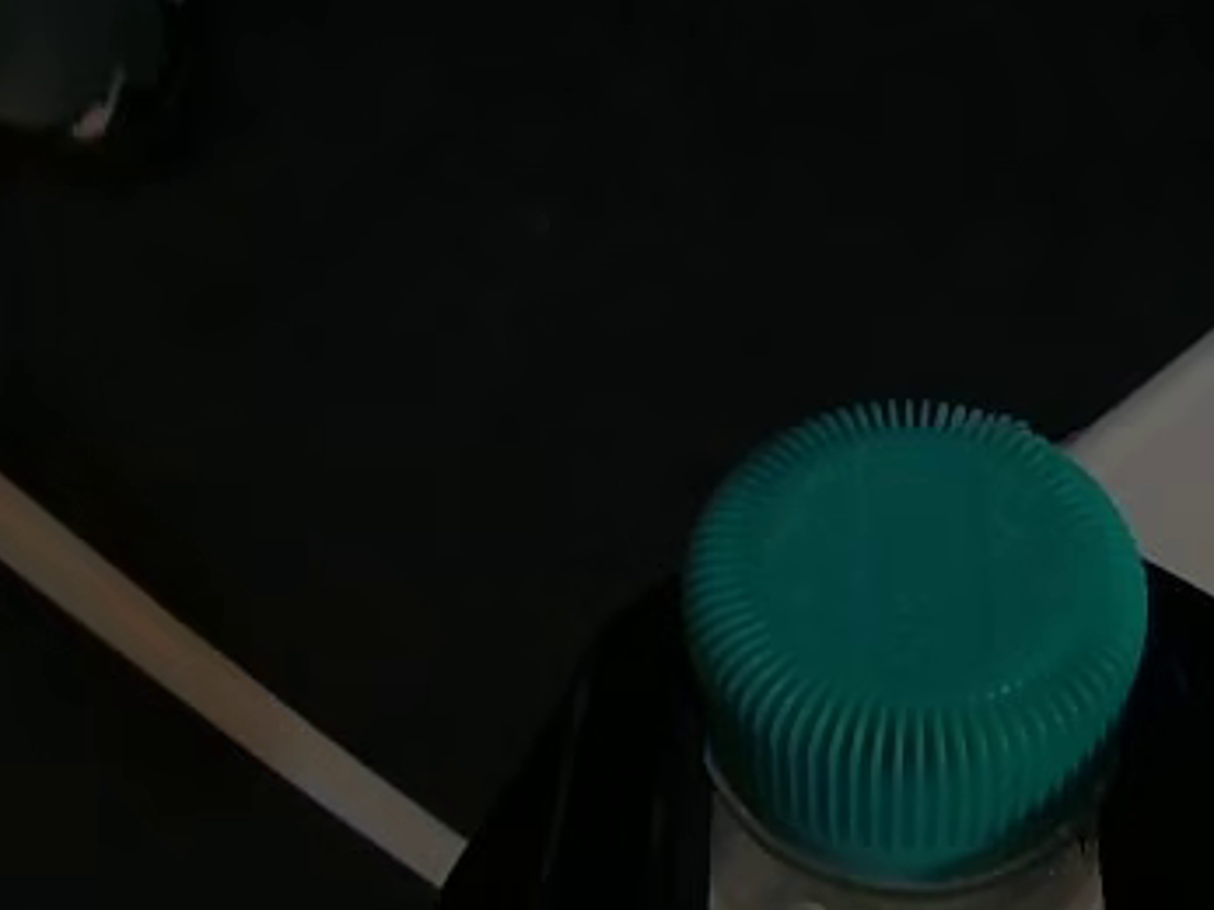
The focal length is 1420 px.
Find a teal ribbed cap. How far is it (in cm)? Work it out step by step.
Position in the image: (914, 582)
Edge pixels: (916, 404), (916, 883)
Span in pixels = 883 − 404 = 479 px
Physical span ≈ 3.0 cm
Depth = focal length × physical span ÷ span in pixels = 1420 × 3.0 ÷ 479 = 8.9 cm
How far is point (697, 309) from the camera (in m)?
0.574
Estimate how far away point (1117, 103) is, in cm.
58.1
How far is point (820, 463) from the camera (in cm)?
9.0
